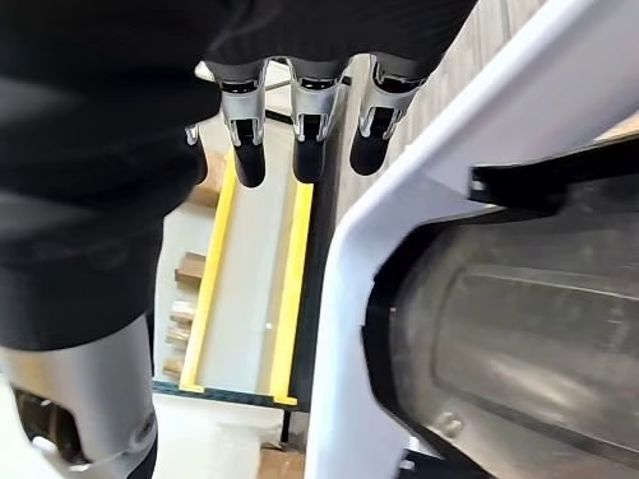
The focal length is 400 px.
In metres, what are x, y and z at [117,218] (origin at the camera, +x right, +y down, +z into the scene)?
(-0.030, -0.003, 0.059)

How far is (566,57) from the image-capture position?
6.10 inches

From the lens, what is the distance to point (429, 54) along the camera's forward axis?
0.093 meters

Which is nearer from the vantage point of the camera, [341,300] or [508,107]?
[508,107]

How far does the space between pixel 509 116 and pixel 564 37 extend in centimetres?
3.8

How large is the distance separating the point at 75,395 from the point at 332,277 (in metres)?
0.239

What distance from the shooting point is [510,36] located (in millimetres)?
643

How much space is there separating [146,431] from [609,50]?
18.6 centimetres

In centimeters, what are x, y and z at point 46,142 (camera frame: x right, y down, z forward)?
(-3.4, -1.2, 4.8)

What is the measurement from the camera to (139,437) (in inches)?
3.27

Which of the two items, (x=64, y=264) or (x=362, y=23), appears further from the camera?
(x=362, y=23)

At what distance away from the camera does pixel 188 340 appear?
1.097 meters

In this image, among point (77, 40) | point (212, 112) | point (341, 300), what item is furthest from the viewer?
point (341, 300)

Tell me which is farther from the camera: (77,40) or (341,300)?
(341,300)

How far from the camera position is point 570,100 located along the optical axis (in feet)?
0.559

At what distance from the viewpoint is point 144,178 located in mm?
61

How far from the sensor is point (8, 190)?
1.98 inches

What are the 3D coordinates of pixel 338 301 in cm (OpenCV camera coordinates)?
(1.4, 4.6, 29.7)

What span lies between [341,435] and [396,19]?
0.265m

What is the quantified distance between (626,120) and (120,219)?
0.198 m

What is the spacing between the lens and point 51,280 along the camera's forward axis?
0.058 m

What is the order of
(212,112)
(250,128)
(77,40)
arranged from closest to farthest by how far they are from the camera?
(77,40) < (212,112) < (250,128)
